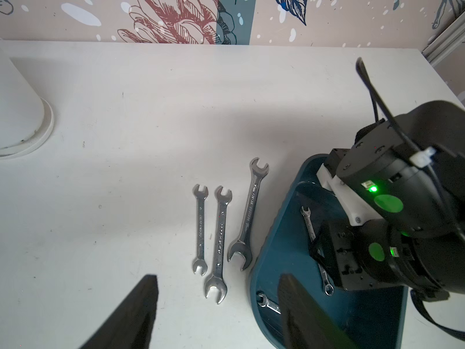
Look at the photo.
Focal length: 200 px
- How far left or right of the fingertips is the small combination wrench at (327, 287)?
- 15.4 cm right
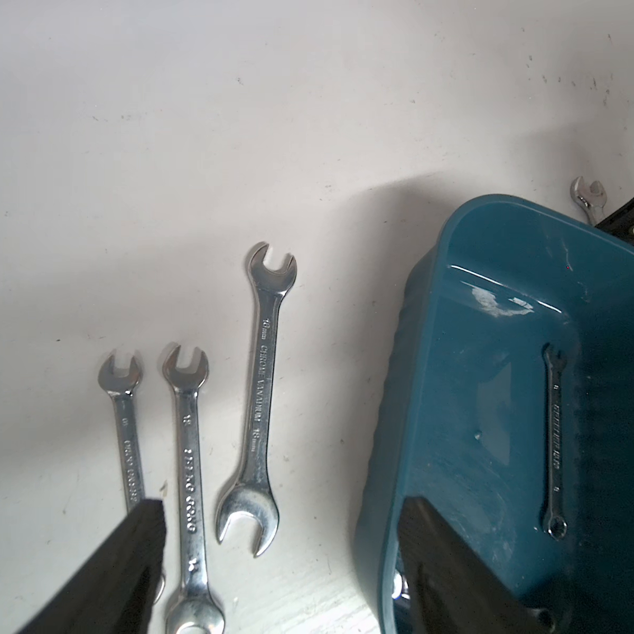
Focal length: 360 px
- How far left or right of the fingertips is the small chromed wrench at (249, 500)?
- 2.1 cm left
